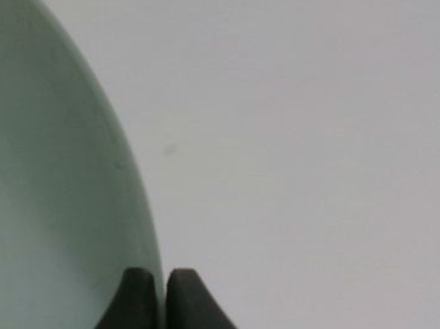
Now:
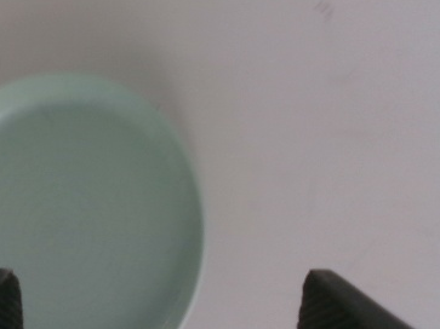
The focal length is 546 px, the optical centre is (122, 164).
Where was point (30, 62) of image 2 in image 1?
out of view
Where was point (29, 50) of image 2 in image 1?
out of view
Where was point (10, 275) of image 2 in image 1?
on the gripper
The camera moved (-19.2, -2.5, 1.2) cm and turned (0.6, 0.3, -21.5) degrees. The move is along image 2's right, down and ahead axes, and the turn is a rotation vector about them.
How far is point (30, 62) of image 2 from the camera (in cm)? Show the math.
Same point in image 1: out of view, so can't triangulate
Depth: about 35.0 cm
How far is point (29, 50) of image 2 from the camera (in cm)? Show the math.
Same point in image 1: out of view, so can't triangulate
Depth: about 35.1 cm
